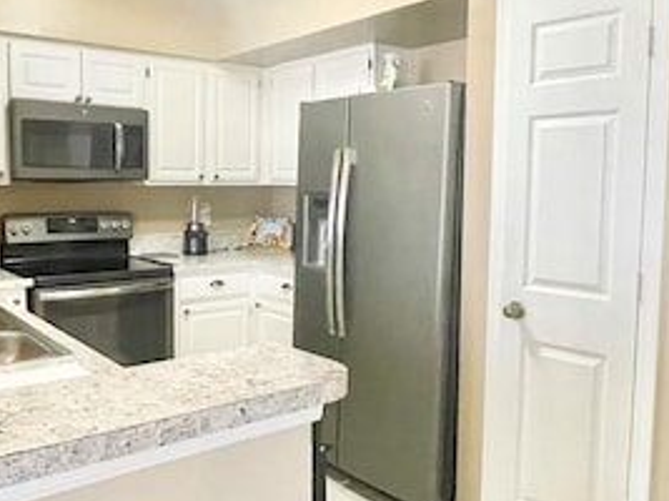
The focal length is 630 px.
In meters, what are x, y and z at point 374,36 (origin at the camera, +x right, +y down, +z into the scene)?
(0.18, -1.11, 3.25)

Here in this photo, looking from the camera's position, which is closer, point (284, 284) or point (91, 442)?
point (91, 442)

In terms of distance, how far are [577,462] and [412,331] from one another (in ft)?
2.38

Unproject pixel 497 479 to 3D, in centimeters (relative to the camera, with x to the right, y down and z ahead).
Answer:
(59, 86, 254)

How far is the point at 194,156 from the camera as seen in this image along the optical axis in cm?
378

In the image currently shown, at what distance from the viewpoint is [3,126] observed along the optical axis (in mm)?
3024

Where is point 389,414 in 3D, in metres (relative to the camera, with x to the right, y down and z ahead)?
(0.20, 0.69, 2.77)

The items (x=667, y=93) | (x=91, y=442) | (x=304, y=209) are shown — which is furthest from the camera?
(x=304, y=209)

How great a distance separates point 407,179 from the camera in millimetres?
2606

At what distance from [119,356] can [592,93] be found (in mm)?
2500

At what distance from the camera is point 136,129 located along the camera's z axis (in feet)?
11.1

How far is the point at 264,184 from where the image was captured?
4.11 meters

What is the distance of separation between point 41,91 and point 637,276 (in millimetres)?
2864

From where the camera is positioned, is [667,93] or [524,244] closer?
[667,93]

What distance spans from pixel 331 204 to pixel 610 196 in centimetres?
112

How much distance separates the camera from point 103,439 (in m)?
0.74

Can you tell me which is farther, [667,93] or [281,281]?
[281,281]

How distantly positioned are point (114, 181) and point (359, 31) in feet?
5.11

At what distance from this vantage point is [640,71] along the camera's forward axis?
206cm

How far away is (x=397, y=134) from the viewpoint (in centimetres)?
263

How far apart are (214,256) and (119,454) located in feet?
11.1

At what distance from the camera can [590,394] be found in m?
2.28

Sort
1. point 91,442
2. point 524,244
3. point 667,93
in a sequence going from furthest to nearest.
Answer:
point 524,244
point 667,93
point 91,442
